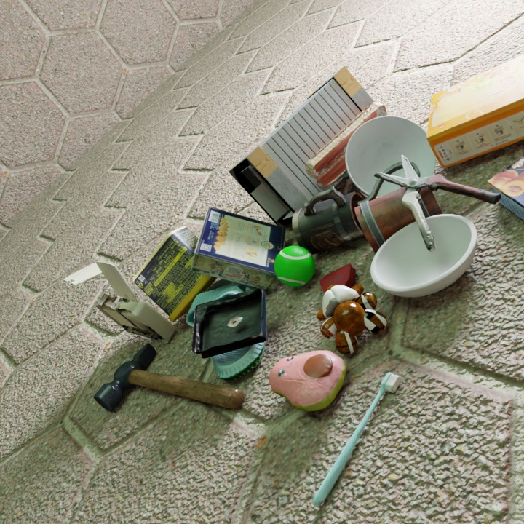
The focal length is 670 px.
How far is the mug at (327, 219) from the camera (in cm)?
106.6
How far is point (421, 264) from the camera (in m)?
0.870
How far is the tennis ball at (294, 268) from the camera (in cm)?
105.8
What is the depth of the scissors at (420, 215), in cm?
91.5
